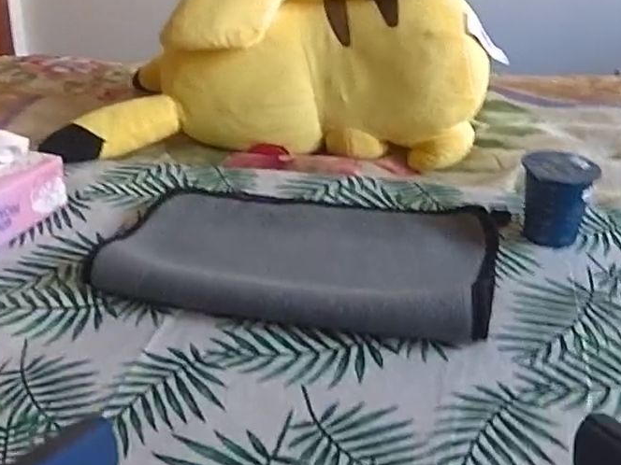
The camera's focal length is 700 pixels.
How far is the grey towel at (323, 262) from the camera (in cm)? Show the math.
Real size ≈ 29.7 cm
Endpoints: (104, 243), (494, 277)
Apparent size = √((494 - 104)² + (277 - 243)²) = 391 px
Distance from the camera = focal length × real size / apparent size = 700 × 29.7 / 391 = 53.2 cm
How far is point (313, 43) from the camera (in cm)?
75.5
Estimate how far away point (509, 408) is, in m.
0.404
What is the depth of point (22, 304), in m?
0.474
